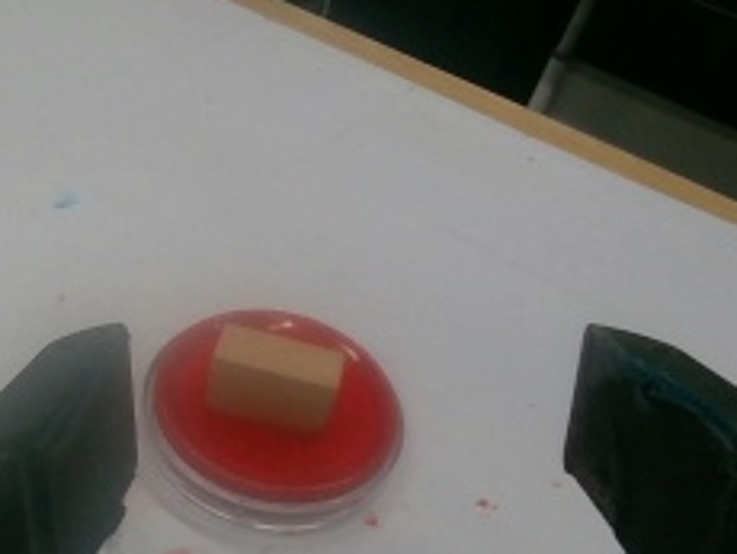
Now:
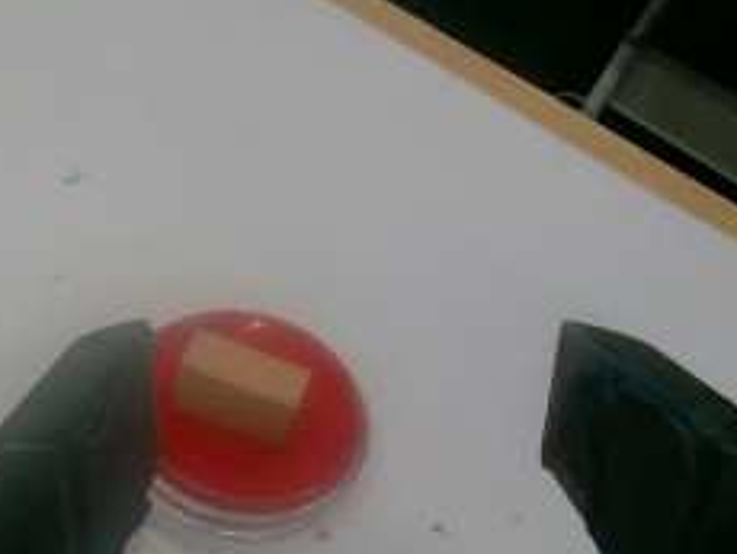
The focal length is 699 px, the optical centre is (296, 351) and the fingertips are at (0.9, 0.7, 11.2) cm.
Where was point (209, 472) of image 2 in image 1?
[243, 464]
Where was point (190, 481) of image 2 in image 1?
[225, 474]
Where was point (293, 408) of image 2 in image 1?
[334, 390]
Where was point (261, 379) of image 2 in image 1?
[297, 365]
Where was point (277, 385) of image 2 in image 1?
[314, 370]
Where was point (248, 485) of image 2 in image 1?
[284, 475]
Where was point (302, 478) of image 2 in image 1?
[342, 466]
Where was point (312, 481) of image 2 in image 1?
[352, 468]
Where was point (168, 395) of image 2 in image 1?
[195, 388]
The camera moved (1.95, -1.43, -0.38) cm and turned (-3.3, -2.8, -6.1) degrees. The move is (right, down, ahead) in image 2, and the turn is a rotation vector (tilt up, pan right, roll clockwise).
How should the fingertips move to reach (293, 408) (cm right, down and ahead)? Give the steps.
Match in image 1: (334, 390)
Lens distortion: small
Corrected for the turn = (334, 390) rotated by (3.3, 2.8, 6.1) degrees = (366, 355)
Shift in x = 366 - 293 = 73 px
Pixels from centre = 366 - 296 = 70 px
Depth = (focal length * move right - pixels from centre * move ahead) / shift = (699 * 1.95 - 70 * (-0.38)) / 73 = (1363.05 - (-26.6)) / 73 = 1389.65 / 73 = 19.0 cm
Right of the camera = (x - centre x) * depth / focal length = (293 - 296) * 19.0 / 699 = -0.1 cm
Down from the camera = (y - centre y) * depth / focal length = (408 - 351) * 19.0 / 699 = 1.5 cm
Offset = (right, down, depth) - fingertips = (-0.1, 1.5, 19.0) - (0.9, 0.7, 11.2) = (-1.0, 0.8, 7.8) cm
Between the fingers? no
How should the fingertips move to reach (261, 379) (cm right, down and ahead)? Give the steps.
Match in image 1: (297, 365)
Lens distortion: small
Corrected for the turn = (297, 365) rotated by (3.3, 2.8, 6.1) degrees = (332, 327)
Shift in x = 332 - 261 = 71 px
Pixels from centre = 332 - 296 = 36 px
Depth = (focal length * move right - pixels from centre * move ahead) / shift = (699 * 1.95 - 36 * (-0.38)) / 71 = (1363.05 - (-13.68)) / 71 = 1376.73 / 71 = 19.4 cm
Right of the camera = (x - centre x) * depth / focal length = (261 - 296) * 19.4 / 699 = -1.0 cm
Down from the camera = (y - centre y) * depth / focal length = (379 - 351) * 19.4 / 699 = 0.8 cm
Offset = (right, down, depth) - fingertips = (-1.0, 0.8, 19.4) - (0.9, 0.7, 11.2) = (-1.9, 0.1, 8.2) cm
Between the fingers? no
